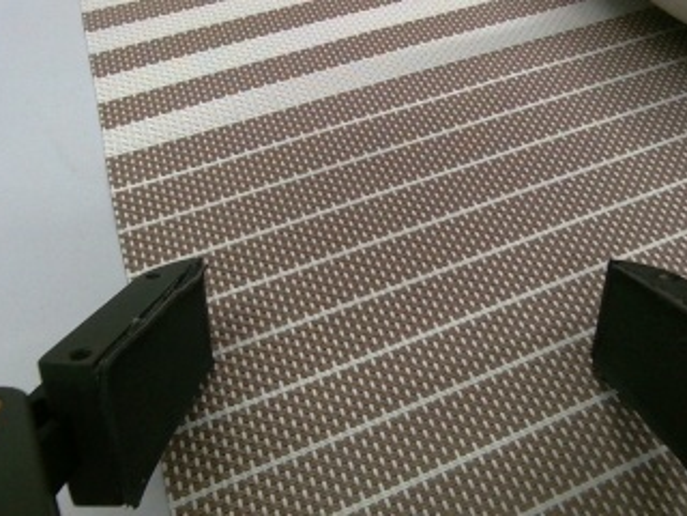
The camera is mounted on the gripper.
Depth comparison of point (308,491) and point (351,181): the farther is point (351,181).
Measured from the camera, the striped mat located at (421,194) is 120 mm away.
The depth at point (385,459) is 91 mm.
Along the camera's viewing axis, point (258,244) is 115 mm out.
Comparing point (48,95) and point (338,211), the more distant object is point (48,95).
Looking through the camera, point (228,437) is about 95 mm away.
